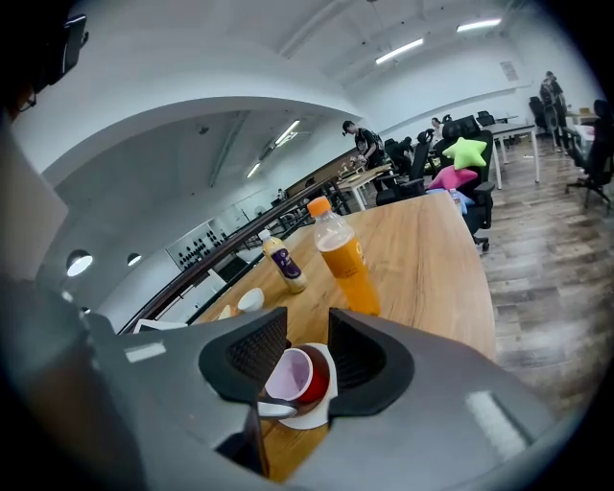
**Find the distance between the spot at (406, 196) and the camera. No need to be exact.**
140 centimeters.

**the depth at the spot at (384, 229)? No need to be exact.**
51 centimeters.

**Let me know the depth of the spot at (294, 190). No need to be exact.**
636 centimeters.

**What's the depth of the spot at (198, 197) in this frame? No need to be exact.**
564 centimeters.

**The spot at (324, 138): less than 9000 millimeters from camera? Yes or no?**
Yes.

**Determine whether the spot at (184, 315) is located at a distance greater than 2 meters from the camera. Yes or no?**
Yes.

